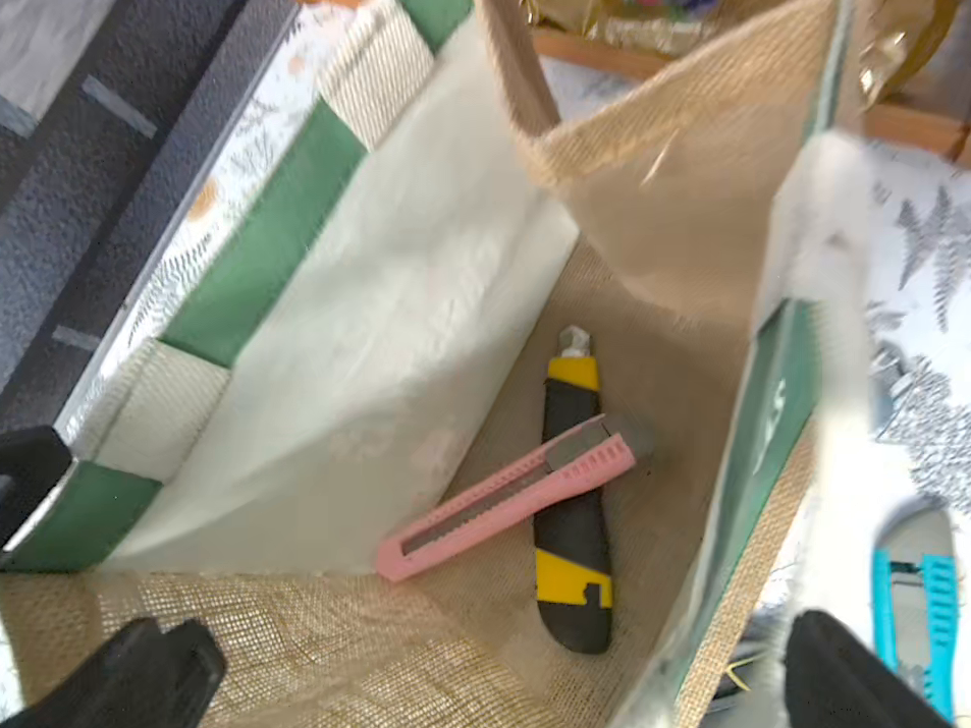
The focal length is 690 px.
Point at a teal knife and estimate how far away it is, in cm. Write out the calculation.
Position in the image: (916, 620)
Opposite edges: (872, 609), (959, 609)
Span in the image = 959 - 872 = 87 px
True span: about 3.8 cm
Distance from the camera = focal length * true span / span in the image = 690 * 3.8 / 87 = 30.1 cm
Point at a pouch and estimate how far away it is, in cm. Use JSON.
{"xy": [392, 281], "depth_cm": 28.6}
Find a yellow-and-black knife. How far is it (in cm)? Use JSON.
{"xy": [572, 389], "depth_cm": 37.9}
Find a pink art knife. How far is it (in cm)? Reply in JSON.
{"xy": [505, 497], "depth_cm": 36.0}
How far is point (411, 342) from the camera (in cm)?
31.0
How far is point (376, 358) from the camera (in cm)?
29.7
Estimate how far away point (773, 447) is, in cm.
13.9
